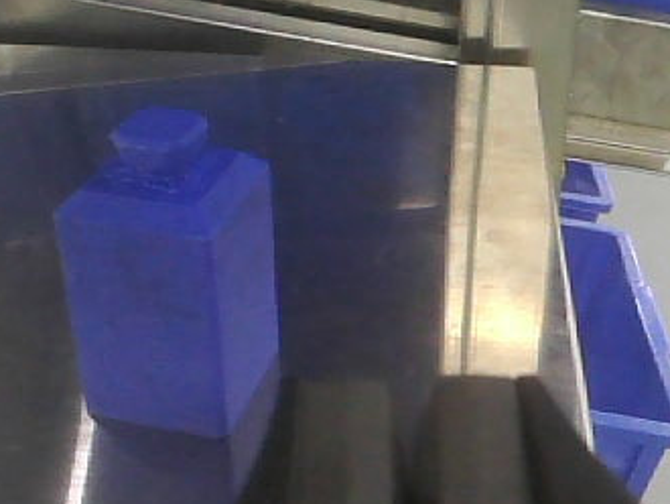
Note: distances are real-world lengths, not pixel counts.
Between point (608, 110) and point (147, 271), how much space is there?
0.421m

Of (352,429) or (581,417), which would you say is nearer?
(352,429)

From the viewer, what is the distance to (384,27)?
0.590 m

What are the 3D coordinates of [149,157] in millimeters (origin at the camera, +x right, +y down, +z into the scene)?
(-50, -26, 273)

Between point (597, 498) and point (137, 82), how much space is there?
457 millimetres

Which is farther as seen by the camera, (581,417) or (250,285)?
(581,417)

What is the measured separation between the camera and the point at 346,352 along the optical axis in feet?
1.059

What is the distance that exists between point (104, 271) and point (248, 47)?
307 mm

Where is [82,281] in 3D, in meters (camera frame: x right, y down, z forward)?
(-0.068, 0.008, 0.281)

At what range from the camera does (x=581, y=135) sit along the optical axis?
2.121 ft

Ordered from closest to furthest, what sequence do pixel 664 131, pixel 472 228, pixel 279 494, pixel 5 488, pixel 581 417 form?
pixel 279 494, pixel 5 488, pixel 581 417, pixel 472 228, pixel 664 131

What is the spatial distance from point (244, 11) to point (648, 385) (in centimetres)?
65.9

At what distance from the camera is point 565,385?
0.337 meters

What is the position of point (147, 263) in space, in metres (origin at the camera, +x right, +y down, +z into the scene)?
(-0.049, 0.003, 0.272)

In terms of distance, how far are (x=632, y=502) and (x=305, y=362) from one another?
23.3 centimetres

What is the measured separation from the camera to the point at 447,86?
51.1 centimetres

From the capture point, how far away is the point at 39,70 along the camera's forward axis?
53.2 cm

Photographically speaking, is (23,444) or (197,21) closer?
(23,444)

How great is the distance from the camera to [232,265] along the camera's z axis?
0.279 metres

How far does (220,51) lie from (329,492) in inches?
19.27

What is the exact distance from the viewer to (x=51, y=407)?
12.25 inches

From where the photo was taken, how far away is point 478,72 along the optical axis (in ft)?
1.723

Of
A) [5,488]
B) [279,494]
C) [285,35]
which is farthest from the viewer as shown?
[285,35]
